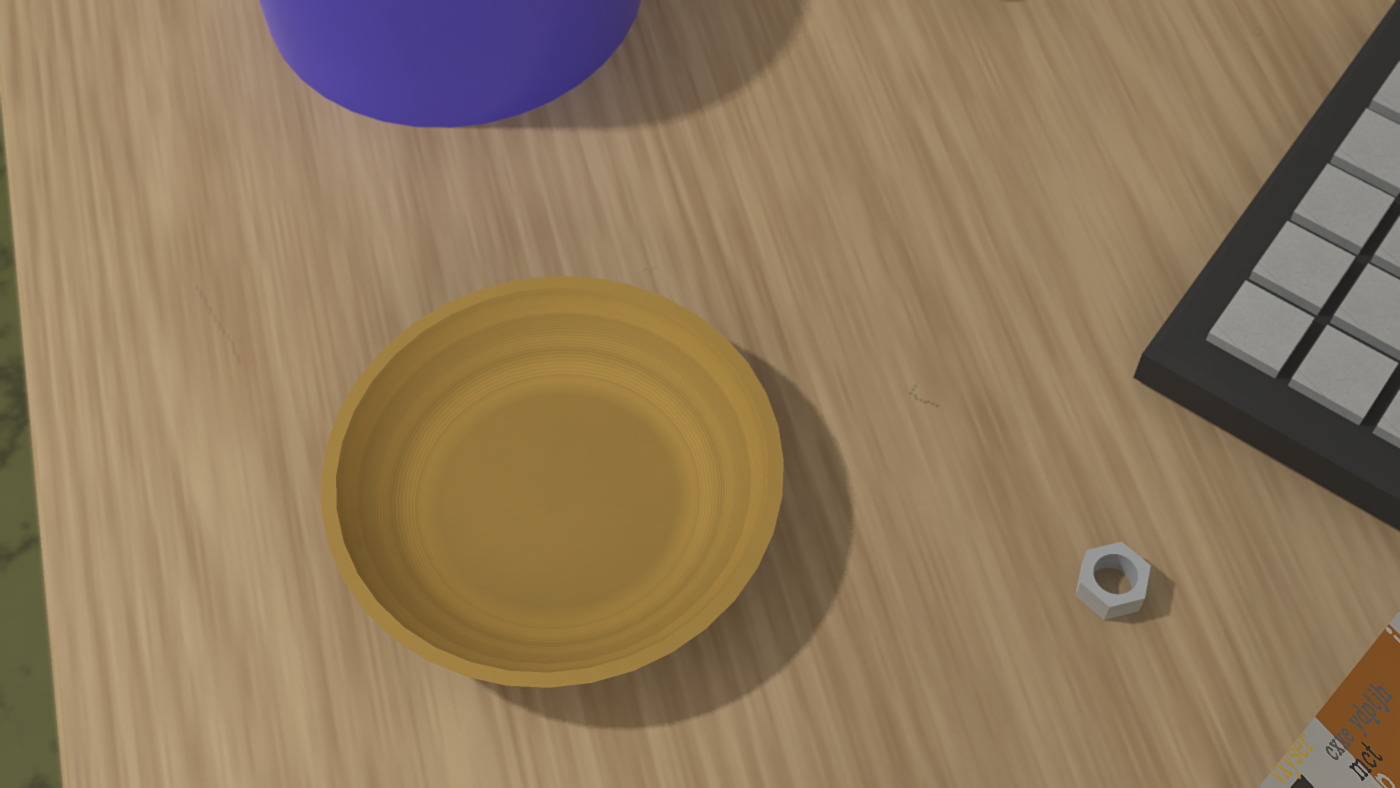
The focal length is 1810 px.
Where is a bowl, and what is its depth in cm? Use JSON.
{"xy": [552, 481], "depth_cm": 37.7}
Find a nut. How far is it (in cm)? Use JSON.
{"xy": [1121, 563], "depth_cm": 36.6}
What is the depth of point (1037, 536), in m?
0.373
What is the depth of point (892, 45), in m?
0.440
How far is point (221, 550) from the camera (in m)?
0.375
